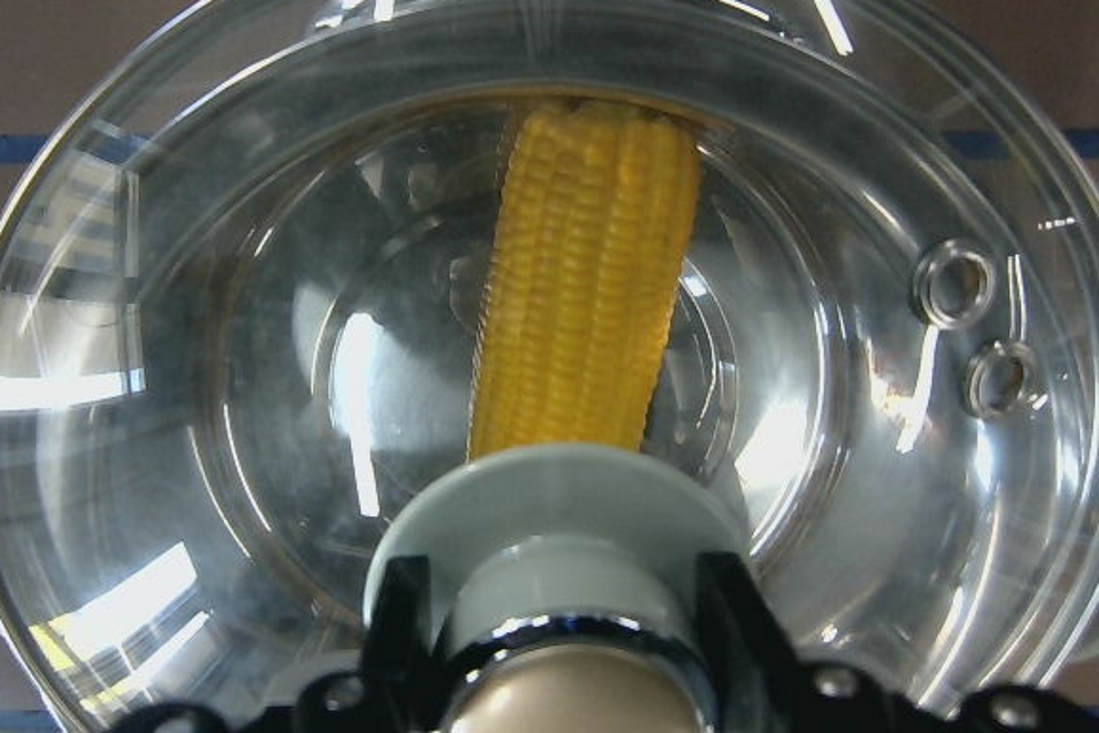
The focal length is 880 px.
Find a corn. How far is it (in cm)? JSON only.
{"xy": [598, 200], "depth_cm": 21.0}
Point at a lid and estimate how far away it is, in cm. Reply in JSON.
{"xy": [223, 316], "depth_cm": 23.6}
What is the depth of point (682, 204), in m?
0.21
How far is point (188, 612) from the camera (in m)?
0.22
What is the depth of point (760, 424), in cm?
28.7
